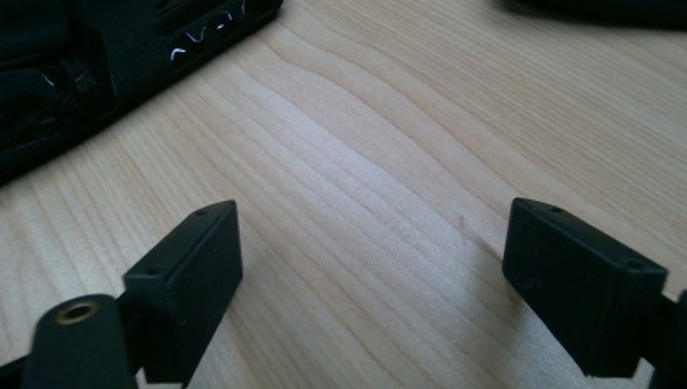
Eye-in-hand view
Are the camera and the glove at 99,55 separated by more than 8 cm? (yes/no)
=> Yes
For this image, determine the depth of the surface at 355,44.
=> 15.1 cm
camera to the surface at 558,239 distance pls
=> 7.2 cm
